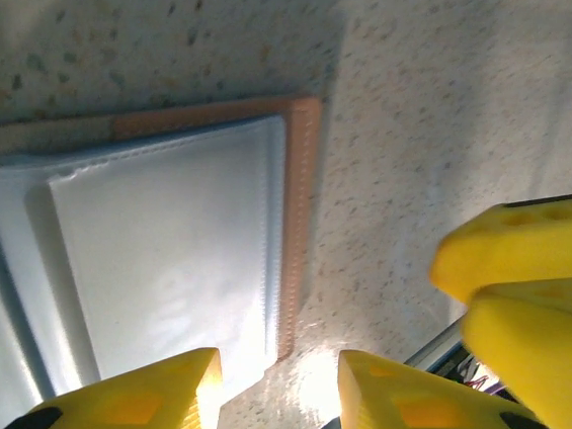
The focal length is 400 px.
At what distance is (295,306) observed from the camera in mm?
161

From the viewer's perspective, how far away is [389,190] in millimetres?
174

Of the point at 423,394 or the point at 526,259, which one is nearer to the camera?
the point at 423,394

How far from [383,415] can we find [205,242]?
58mm

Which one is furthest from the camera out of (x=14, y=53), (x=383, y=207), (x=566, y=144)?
(x=566, y=144)

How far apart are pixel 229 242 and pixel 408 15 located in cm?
9.9

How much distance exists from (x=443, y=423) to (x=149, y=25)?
9.6 cm

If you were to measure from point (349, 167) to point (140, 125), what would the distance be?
0.274 feet

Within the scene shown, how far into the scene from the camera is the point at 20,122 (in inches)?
2.87

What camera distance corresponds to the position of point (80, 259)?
0.079 m

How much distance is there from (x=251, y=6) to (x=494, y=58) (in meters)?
0.144

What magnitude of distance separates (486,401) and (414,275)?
0.171 metres

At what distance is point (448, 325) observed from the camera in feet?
1.064

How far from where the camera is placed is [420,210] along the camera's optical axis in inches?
7.97

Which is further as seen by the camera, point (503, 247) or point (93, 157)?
point (503, 247)

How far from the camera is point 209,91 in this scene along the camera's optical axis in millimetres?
97

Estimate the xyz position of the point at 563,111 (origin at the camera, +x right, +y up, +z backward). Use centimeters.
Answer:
(20.3, 7.5, -29.4)

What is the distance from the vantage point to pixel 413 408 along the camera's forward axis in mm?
70

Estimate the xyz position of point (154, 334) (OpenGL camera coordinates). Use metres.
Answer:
(-0.034, -0.031, -0.101)

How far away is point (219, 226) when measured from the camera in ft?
0.333

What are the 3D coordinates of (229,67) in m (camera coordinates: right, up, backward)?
(-0.014, 0.037, -0.099)

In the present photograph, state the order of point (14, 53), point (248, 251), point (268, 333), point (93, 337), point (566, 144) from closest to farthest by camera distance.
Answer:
point (14, 53) < point (93, 337) < point (248, 251) < point (268, 333) < point (566, 144)

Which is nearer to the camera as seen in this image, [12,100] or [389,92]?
[12,100]
